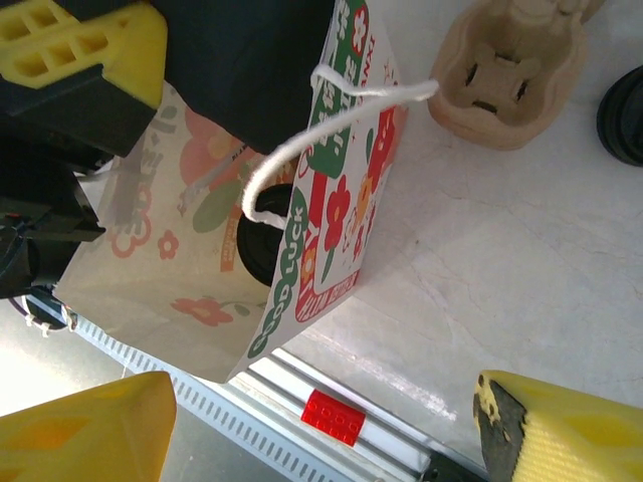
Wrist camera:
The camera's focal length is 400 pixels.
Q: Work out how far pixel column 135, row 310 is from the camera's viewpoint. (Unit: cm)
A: 21.9
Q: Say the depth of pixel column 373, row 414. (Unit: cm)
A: 43.0
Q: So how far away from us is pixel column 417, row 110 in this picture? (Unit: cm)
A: 41.3
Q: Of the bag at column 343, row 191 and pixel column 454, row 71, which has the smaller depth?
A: bag at column 343, row 191
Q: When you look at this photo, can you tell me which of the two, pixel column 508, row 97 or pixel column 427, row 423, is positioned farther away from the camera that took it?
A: pixel column 427, row 423
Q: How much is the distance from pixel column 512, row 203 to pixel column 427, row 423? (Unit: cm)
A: 24.5
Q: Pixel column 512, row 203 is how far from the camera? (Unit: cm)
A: 39.3
